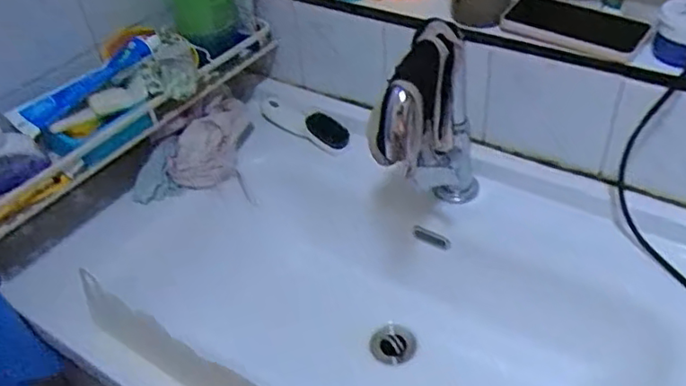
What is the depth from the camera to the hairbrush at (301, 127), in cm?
90.8
